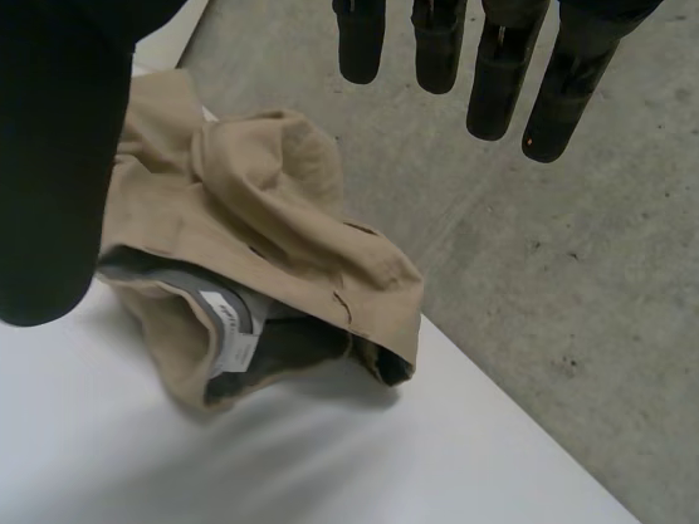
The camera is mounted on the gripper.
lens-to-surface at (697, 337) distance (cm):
49
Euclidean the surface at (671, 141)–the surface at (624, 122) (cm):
5
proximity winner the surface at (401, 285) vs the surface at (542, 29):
surface at (401, 285)
